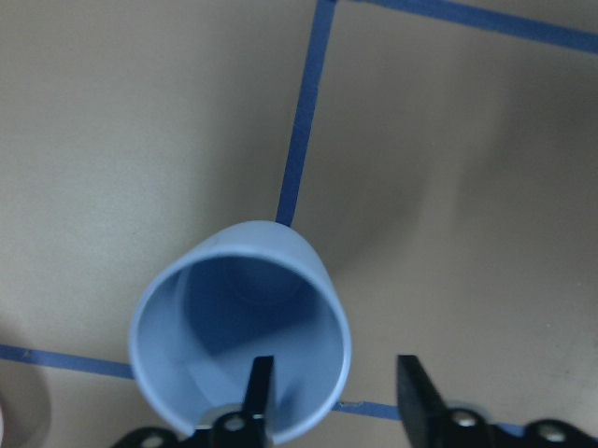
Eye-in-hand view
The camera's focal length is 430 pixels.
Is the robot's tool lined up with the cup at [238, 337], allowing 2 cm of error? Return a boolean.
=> False
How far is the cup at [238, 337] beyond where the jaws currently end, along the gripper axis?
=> 60 mm.
